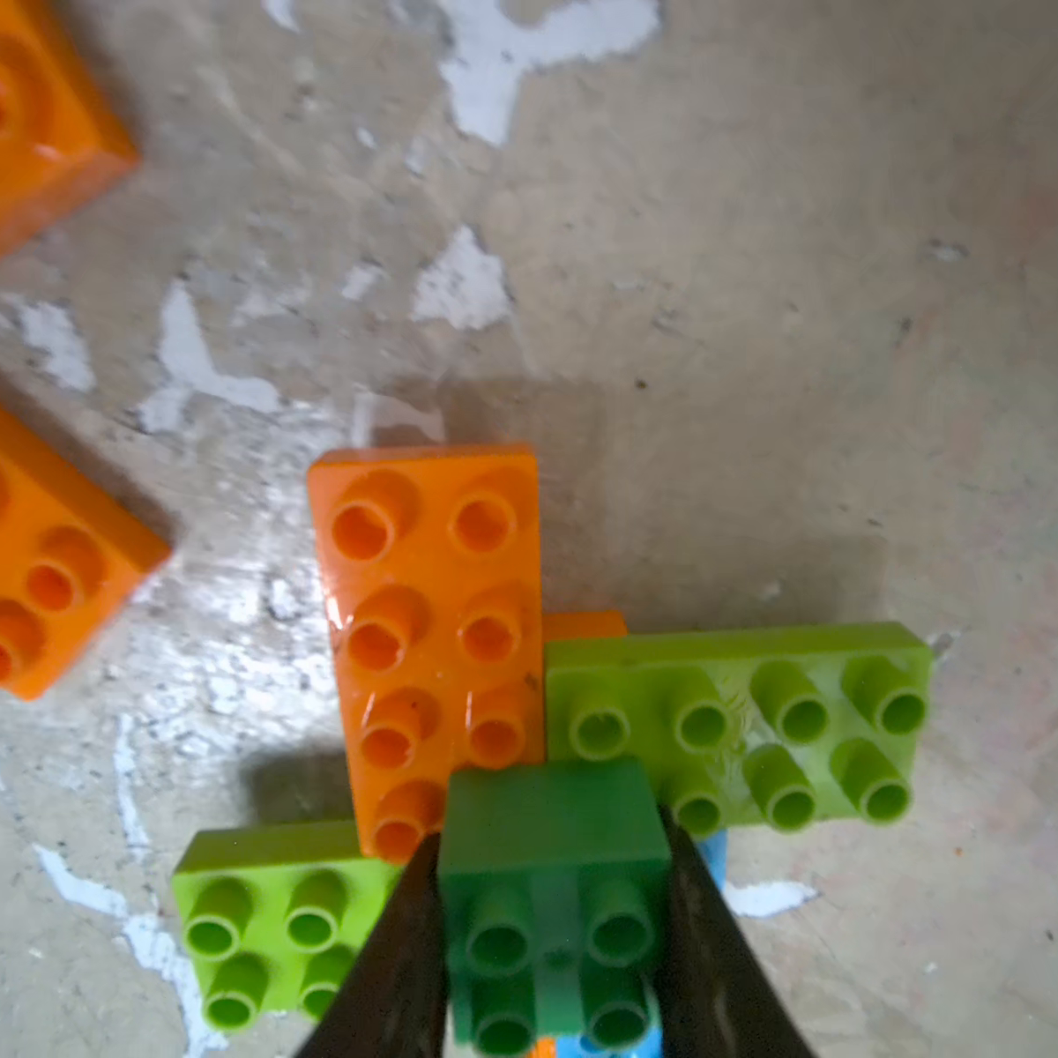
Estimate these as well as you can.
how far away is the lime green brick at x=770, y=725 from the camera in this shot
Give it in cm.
Close to 9.4 cm.
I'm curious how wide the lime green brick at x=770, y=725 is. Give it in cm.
About 3.1 cm.
